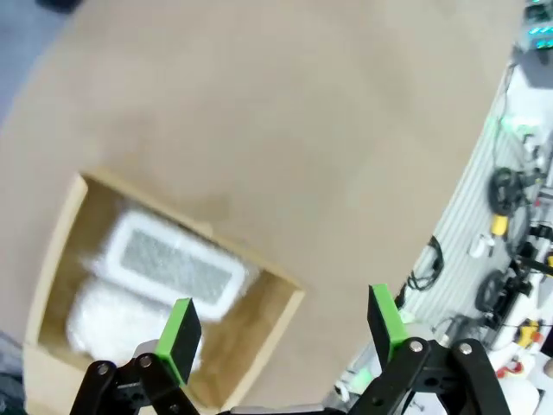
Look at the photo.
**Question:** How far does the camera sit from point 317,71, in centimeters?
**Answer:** 36.3 centimeters.

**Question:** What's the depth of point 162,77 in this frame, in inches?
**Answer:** 11.9 inches.

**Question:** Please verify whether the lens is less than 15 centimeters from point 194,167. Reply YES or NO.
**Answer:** NO.

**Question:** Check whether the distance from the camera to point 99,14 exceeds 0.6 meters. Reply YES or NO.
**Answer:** NO.

